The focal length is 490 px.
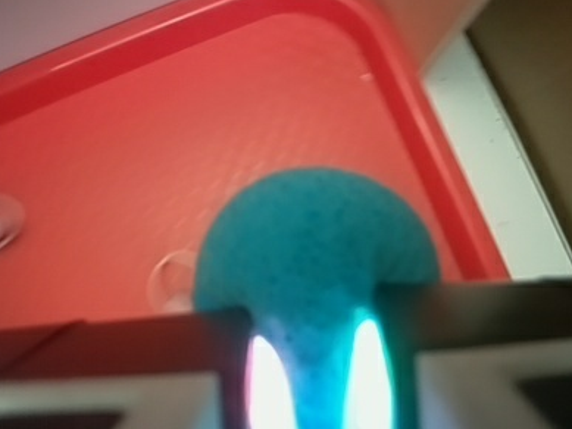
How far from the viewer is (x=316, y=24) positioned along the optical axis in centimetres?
28.8

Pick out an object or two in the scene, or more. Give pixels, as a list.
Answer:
- blue ball (316, 250)
- red tray (394, 60)

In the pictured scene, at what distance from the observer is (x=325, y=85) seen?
28.4cm

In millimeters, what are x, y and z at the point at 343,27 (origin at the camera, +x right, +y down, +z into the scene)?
(34, -113, 285)

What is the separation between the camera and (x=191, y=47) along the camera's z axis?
0.946ft

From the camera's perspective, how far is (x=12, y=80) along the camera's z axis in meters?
0.272

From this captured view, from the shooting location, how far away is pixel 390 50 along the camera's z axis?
0.882 ft

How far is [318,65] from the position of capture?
0.285 m

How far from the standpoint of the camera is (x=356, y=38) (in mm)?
283

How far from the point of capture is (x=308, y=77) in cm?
28.5
